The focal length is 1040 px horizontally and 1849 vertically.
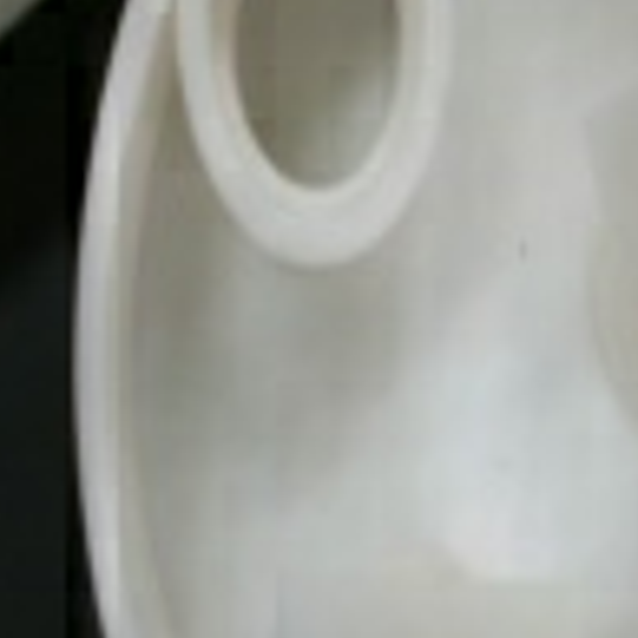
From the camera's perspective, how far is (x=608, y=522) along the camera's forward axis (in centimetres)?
14.2

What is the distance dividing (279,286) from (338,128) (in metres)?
0.014

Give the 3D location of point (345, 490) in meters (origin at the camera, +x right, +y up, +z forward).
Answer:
(0.004, -0.013, 0.143)

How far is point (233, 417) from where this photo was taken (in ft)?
0.466

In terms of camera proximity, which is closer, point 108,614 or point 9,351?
point 108,614

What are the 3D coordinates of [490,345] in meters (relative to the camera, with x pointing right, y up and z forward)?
(0.024, -0.002, 0.142)

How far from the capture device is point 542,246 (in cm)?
14.2

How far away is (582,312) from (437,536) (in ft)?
0.087

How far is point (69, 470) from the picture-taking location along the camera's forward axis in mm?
153

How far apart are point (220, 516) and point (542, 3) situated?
5.9cm

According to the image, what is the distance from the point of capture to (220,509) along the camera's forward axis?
0.142 m

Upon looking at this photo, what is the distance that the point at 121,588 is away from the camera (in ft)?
0.413

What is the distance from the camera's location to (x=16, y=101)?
0.152 m

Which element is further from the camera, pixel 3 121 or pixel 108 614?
pixel 3 121

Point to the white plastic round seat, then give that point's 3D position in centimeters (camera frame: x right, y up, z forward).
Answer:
(174, 522), at (-1.9, -1.5, 14.1)

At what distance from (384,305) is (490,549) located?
2.4 centimetres

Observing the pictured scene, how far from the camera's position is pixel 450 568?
0.143 metres
